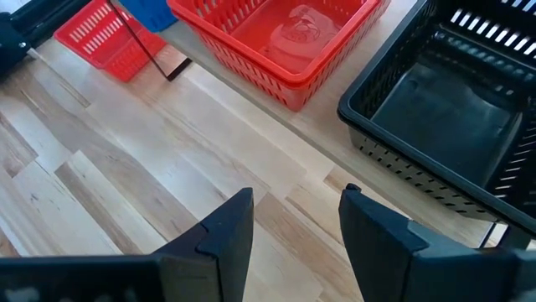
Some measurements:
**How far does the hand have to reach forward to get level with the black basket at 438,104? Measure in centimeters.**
9.9

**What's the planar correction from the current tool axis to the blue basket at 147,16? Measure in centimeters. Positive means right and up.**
(-12.0, 8.4)

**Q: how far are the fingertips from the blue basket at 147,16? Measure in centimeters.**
22.1

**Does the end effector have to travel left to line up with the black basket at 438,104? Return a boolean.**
false

